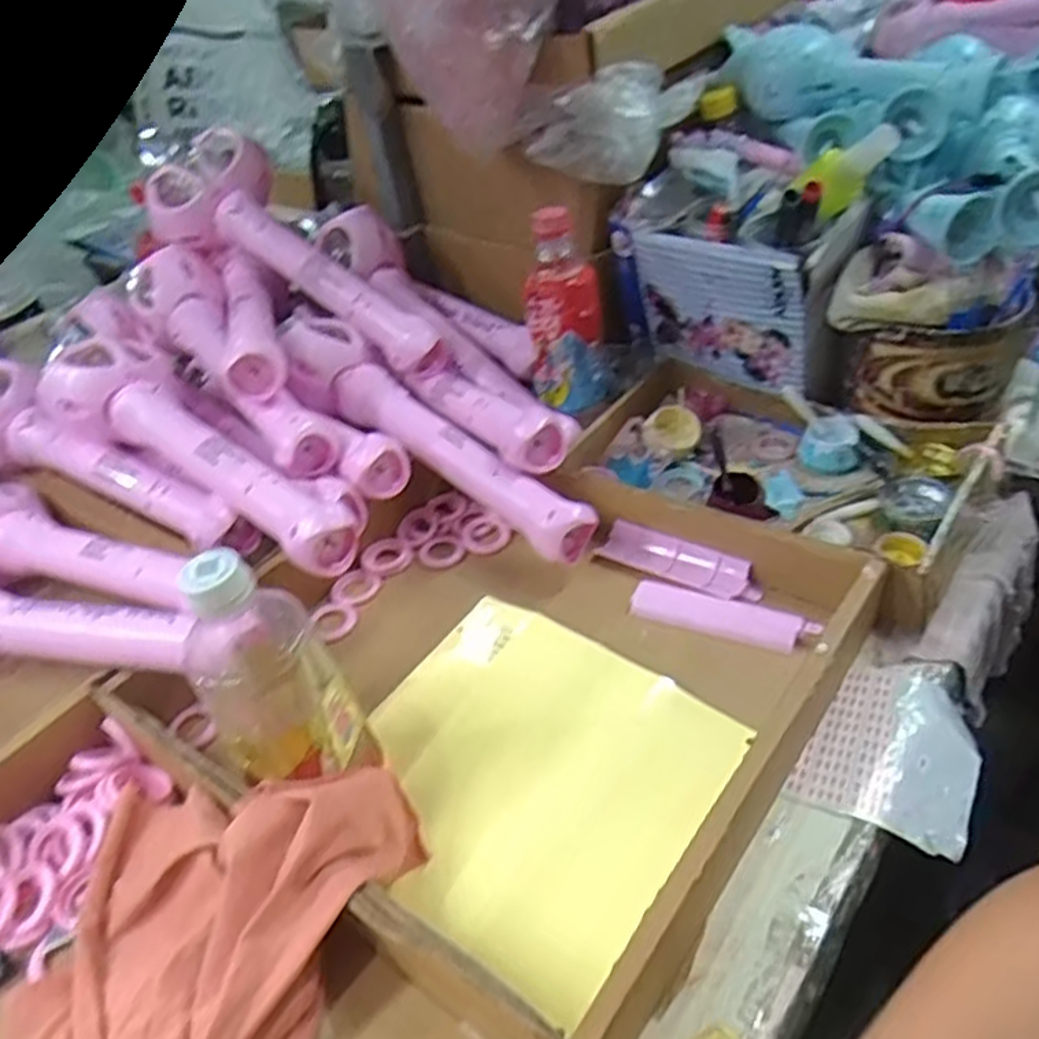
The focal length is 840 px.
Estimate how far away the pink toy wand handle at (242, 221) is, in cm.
76.6
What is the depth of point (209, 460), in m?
0.59
